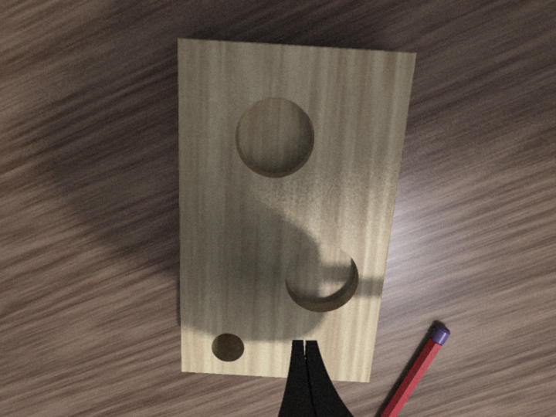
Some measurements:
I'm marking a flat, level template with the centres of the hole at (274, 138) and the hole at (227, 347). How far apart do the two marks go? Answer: 101 mm
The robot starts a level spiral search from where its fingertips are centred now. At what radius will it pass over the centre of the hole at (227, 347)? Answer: 39 mm
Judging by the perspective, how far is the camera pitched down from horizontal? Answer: 75 degrees
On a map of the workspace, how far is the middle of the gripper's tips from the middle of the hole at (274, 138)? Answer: 81 mm
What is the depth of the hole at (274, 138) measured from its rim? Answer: 13 mm
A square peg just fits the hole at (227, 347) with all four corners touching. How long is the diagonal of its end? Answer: 16 mm
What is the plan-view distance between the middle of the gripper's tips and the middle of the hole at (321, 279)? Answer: 20 mm
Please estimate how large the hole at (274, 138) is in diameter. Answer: 33 mm
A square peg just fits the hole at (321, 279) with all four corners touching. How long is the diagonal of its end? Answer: 33 mm
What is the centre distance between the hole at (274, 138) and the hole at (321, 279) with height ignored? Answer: 66 mm
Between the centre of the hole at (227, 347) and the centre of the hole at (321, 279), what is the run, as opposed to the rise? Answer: 57 mm
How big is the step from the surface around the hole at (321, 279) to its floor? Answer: 8 mm
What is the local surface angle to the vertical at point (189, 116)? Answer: 90 degrees
